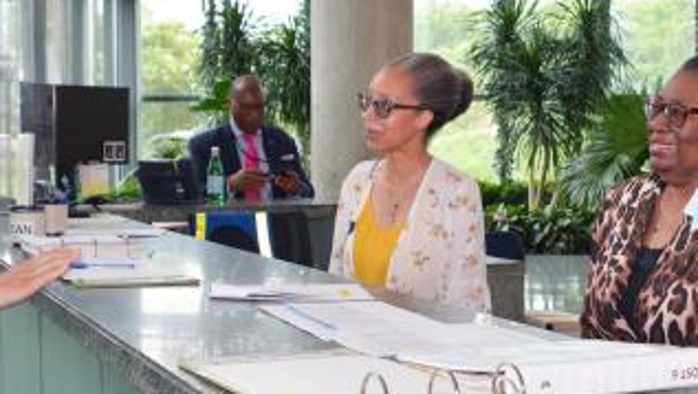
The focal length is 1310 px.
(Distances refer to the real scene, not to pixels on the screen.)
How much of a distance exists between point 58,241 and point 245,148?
187 inches

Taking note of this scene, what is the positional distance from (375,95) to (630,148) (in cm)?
946

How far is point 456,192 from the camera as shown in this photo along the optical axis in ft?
11.1

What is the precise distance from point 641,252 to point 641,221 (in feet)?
0.24

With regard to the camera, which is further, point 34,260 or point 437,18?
point 437,18

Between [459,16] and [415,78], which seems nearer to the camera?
[415,78]

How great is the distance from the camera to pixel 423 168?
11.5ft

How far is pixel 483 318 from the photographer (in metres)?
2.15

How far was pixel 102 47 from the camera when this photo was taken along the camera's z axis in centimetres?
1594

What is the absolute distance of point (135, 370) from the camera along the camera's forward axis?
180 cm

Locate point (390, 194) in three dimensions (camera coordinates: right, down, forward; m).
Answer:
(0.11, -0.01, 3.52)

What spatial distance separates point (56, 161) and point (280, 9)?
9345 millimetres

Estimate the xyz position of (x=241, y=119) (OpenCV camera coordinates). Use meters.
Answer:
(-0.66, -0.47, 8.14)

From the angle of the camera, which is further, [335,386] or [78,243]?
[78,243]

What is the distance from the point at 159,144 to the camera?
51.3 ft

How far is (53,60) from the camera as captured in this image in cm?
1503

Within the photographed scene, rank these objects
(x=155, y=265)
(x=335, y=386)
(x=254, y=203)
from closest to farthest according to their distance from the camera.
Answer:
(x=335, y=386), (x=155, y=265), (x=254, y=203)

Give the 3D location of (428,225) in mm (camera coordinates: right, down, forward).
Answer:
(204, 73, 3341)

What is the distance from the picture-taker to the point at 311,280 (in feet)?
9.23

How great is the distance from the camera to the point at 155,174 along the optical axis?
6961mm

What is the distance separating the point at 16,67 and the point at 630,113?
801 centimetres

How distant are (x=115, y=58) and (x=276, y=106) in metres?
2.73

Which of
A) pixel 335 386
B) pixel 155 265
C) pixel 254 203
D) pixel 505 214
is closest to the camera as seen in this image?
pixel 335 386
